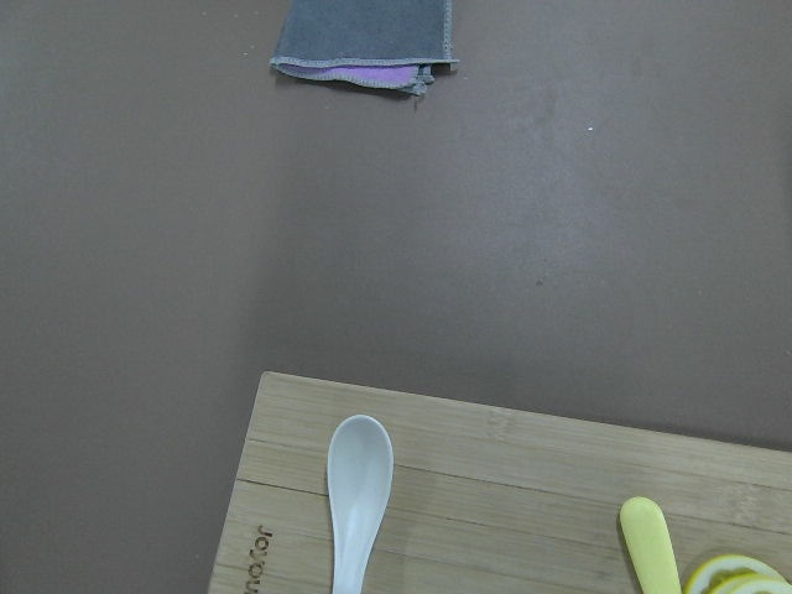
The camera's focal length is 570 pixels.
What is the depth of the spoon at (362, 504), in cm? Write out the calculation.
Actual size ≈ 3.0 cm
Opposite edges: (331, 504), (386, 504)
Size in pixels = 386 − 331 = 55 px
Distance from the camera = focal length × actual size ÷ size in pixels = 570 × 3.0 ÷ 55 = 31.1 cm
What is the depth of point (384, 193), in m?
0.399
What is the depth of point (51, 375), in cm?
37.0
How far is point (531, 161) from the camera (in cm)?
40.0
